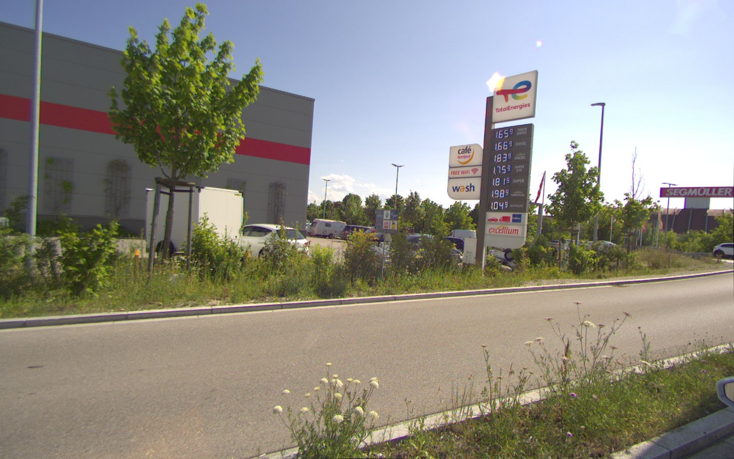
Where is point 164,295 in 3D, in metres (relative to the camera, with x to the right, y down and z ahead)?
(-3.32, 0.99, 6.10)

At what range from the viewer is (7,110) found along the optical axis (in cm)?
1707

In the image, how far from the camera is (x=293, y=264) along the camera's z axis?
8811mm

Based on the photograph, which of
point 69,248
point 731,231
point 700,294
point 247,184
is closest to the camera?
point 69,248

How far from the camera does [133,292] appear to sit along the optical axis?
6.33m

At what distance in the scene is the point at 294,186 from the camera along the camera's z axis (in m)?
23.9

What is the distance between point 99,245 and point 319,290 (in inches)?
148

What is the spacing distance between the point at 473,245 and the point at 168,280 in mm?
10049

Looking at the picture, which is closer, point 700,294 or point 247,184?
point 700,294

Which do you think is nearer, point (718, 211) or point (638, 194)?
point (638, 194)

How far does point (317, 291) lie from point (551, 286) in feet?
19.7

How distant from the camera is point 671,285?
420 inches

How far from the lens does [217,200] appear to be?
1165cm

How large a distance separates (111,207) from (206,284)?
1562 centimetres

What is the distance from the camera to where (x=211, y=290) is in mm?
6813

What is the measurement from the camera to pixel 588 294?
8.55 metres

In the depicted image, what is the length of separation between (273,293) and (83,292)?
9.75 ft

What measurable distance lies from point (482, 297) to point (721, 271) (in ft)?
44.7

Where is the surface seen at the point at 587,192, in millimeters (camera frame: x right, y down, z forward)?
(9206, -1596, 15945)

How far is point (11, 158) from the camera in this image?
1721 cm

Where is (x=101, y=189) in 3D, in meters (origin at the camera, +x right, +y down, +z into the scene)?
(-13.48, -2.06, 18.90)

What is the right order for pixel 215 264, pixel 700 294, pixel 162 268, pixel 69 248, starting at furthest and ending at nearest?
pixel 700 294
pixel 215 264
pixel 162 268
pixel 69 248

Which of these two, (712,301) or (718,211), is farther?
(718,211)
